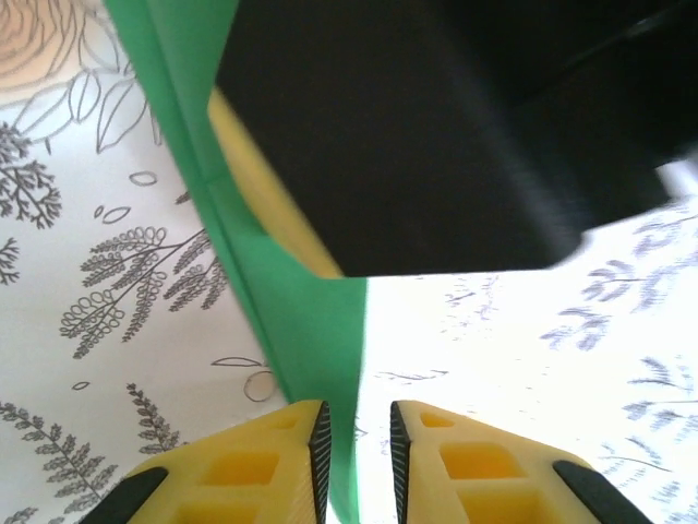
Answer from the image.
distance from the folded paper at pixel column 299, row 328 to the spot at pixel column 273, row 294? I need it in meters.
0.011 meters
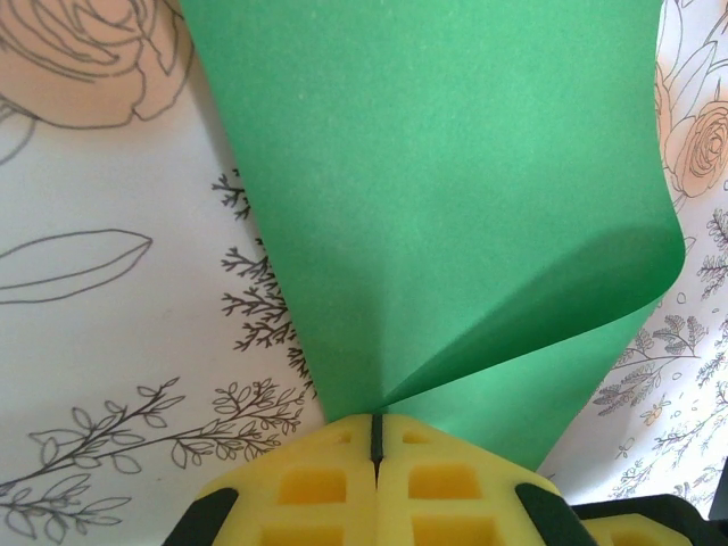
distance from the spot at pixel column 592, row 297 to the sheet at pixel column 455, row 205?
1: 0.057 meters 2: 0.092 meters
1
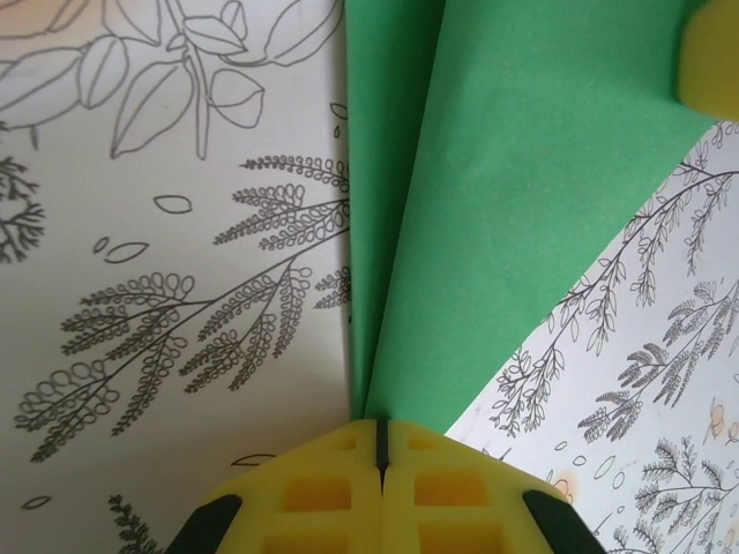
distance from the folded green paper at pixel column 508, row 196 to the floral tabletop at pixel column 174, row 290?
1: 0.040 meters 2: 0.062 meters
2
